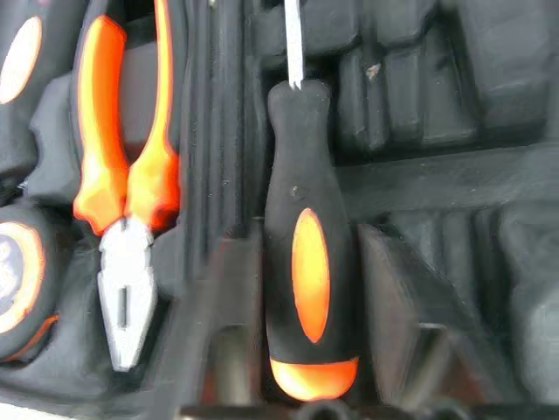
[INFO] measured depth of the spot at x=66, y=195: 13.7 cm.
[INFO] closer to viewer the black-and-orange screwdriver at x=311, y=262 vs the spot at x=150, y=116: The black-and-orange screwdriver at x=311, y=262.
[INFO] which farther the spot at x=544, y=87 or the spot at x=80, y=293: The spot at x=80, y=293.
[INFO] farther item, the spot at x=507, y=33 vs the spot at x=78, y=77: The spot at x=78, y=77.
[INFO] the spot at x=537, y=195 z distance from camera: 9.6 cm.
